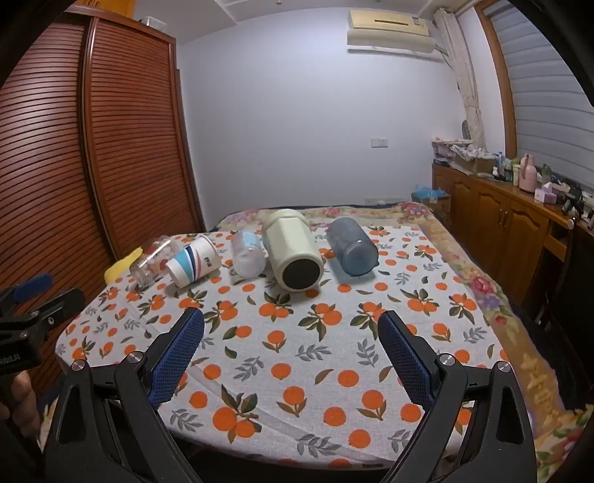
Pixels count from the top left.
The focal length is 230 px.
[INFO] depth to the spot at pixel (x=229, y=210): 2.47 m
[INFO] depth at the spot at pixel (x=162, y=274): 0.41 m
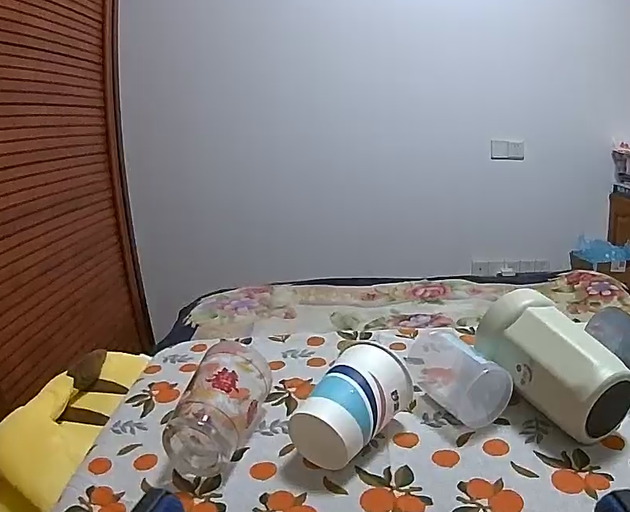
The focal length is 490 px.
[INFO] depth to the spot at pixel (x=111, y=277): 1.23 m
[INFO] depth at the spot at pixel (x=473, y=397): 0.35 m
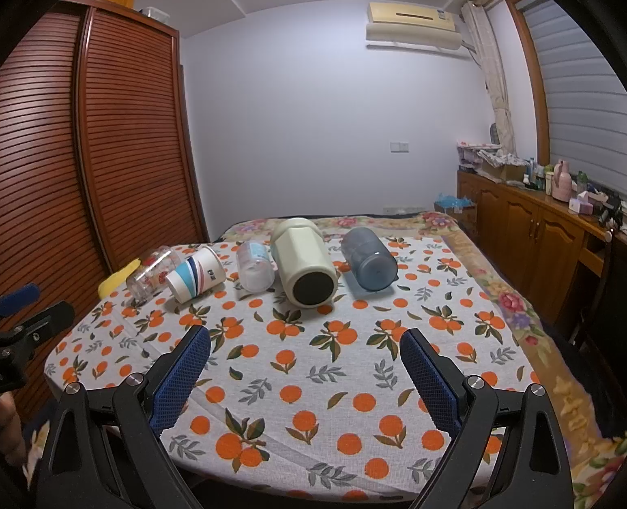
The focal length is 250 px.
[INFO] depth to the spot at pixel (x=175, y=144): 1.13 m
[INFO] depth at the spot at pixel (x=355, y=167): 2.13 m
